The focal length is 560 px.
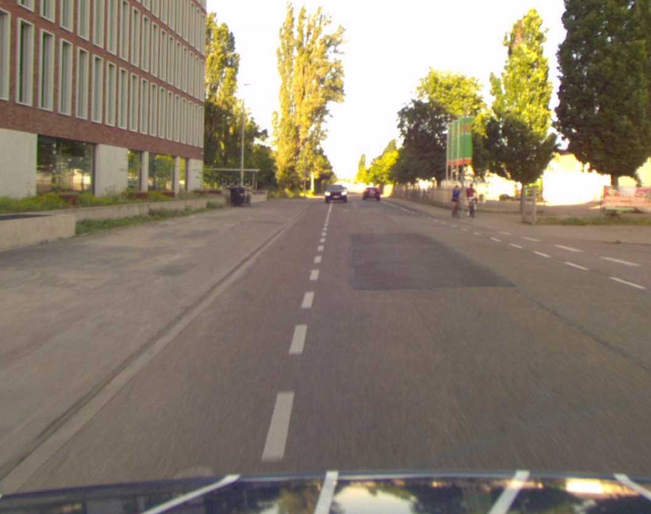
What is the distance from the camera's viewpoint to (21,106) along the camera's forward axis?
64.4ft

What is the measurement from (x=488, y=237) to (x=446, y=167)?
28.2 metres

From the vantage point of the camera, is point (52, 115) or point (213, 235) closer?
point (213, 235)

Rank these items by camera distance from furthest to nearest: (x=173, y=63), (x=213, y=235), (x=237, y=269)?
(x=173, y=63) > (x=213, y=235) > (x=237, y=269)

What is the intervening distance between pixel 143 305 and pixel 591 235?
19.5 m

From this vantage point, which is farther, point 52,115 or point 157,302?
point 52,115

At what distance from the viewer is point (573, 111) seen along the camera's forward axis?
948 inches

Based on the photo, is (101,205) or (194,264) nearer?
(194,264)

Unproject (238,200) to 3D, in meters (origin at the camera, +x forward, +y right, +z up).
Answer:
(36.61, -5.68, 3.81)

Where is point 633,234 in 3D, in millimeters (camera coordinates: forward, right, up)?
(22537, 12435, 972)

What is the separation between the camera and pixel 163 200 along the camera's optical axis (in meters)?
26.1

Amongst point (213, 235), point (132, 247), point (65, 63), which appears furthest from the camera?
point (65, 63)

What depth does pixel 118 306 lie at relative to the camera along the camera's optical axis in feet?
25.3

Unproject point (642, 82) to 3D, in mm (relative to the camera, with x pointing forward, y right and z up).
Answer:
(23089, 13573, 7462)

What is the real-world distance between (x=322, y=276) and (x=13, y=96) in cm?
1478

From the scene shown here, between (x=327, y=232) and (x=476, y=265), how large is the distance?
7857 millimetres

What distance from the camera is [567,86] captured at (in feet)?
78.5

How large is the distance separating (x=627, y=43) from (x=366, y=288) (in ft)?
68.0

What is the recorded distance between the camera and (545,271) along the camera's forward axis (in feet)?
37.5

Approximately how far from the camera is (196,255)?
506 inches

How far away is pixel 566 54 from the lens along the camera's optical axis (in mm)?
23742

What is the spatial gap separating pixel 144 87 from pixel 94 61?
5.99m

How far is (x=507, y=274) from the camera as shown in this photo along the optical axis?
10597 millimetres
